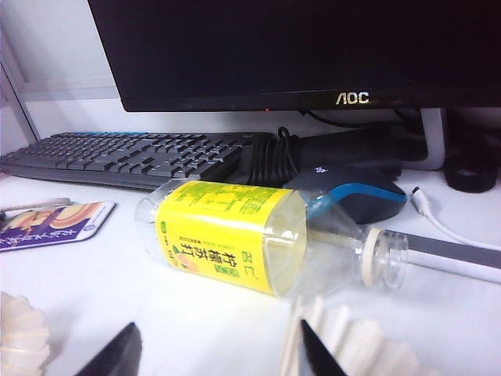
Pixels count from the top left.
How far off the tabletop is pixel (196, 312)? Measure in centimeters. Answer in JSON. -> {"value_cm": 0.0}
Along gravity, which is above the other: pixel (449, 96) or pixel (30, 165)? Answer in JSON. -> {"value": "pixel (449, 96)"}
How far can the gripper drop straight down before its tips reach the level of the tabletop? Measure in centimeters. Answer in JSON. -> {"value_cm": 8.9}
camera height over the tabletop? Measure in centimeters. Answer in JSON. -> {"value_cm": 16.3}
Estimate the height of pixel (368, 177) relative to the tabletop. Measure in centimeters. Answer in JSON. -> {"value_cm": 3.6}
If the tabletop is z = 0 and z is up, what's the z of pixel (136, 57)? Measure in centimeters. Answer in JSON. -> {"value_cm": 13.5}
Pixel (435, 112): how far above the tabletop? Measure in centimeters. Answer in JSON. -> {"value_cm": 6.8}
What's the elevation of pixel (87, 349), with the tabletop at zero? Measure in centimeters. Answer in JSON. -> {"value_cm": 0.0}
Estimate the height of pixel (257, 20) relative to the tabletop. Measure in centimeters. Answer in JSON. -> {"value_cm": 15.0}
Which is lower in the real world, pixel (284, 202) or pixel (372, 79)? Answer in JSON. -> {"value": "pixel (284, 202)"}
